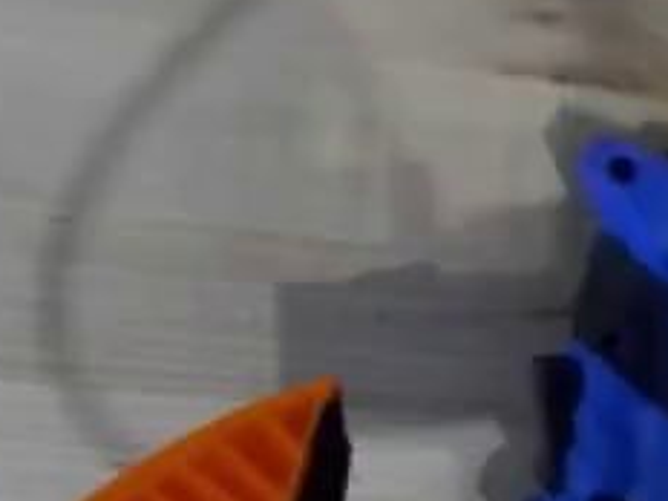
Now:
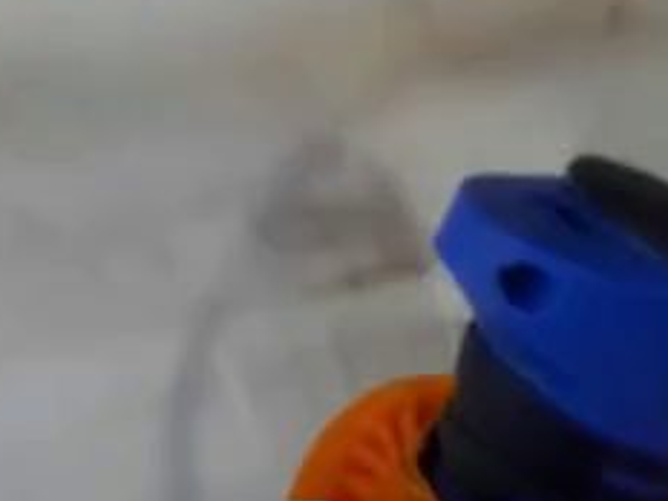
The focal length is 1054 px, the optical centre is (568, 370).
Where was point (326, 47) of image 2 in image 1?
out of view
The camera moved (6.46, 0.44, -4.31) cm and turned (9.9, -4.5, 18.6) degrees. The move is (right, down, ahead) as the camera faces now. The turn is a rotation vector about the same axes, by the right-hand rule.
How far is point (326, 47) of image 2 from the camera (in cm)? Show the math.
Match in image 1: out of view, so can't triangulate
Depth ≈ 29.9 cm
